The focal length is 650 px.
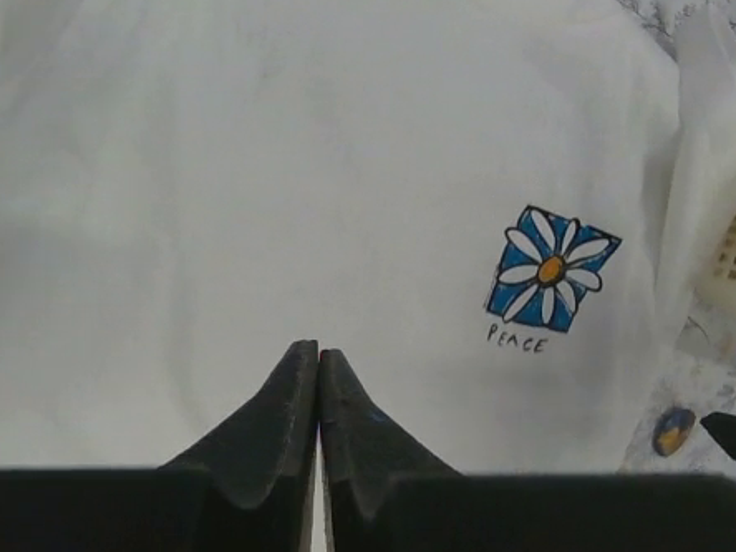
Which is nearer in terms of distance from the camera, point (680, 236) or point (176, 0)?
point (176, 0)

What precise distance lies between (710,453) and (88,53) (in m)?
0.574

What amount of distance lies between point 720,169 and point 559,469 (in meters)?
0.226

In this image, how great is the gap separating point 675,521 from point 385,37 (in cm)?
30.8

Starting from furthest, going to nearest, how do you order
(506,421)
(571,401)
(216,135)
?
(571,401) → (506,421) → (216,135)

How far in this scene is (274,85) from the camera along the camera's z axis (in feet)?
0.952

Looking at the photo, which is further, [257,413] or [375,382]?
[375,382]

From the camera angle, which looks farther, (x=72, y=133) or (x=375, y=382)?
(x=375, y=382)

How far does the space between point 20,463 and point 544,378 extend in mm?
313

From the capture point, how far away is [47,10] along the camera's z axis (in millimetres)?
237

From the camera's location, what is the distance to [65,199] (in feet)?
0.837

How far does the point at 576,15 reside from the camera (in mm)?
374

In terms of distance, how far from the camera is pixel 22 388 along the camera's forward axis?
10.33 inches

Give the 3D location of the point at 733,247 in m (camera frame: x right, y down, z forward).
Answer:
(0.259, -0.020, 0.476)

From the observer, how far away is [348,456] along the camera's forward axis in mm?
83

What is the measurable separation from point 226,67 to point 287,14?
3.7cm

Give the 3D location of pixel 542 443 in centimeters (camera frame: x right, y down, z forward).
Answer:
(11.9, 11.4, 45.0)

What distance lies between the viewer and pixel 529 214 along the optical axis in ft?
1.287

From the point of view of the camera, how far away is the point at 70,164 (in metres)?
0.253

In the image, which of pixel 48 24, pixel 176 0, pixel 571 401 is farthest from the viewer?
pixel 571 401

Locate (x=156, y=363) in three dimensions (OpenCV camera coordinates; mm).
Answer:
(-97, 40, 292)

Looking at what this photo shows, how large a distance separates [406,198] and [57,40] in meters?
0.179

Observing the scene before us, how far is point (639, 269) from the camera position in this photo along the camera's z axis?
45.3 centimetres
